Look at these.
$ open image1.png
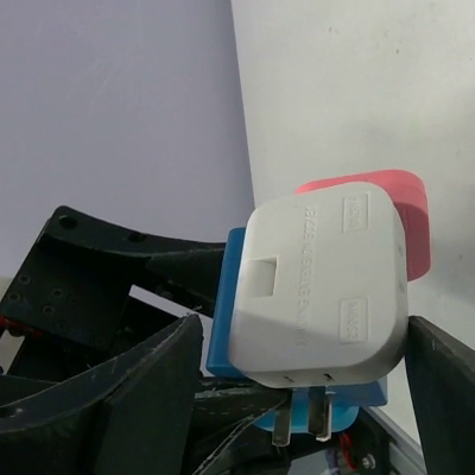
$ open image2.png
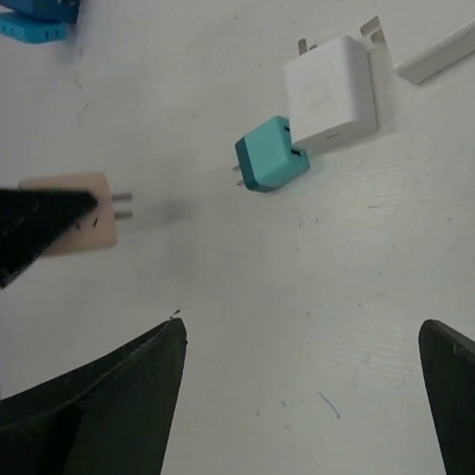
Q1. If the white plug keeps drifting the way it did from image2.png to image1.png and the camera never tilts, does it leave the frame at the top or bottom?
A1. bottom

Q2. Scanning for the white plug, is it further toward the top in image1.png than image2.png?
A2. no

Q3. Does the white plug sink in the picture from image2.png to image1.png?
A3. yes

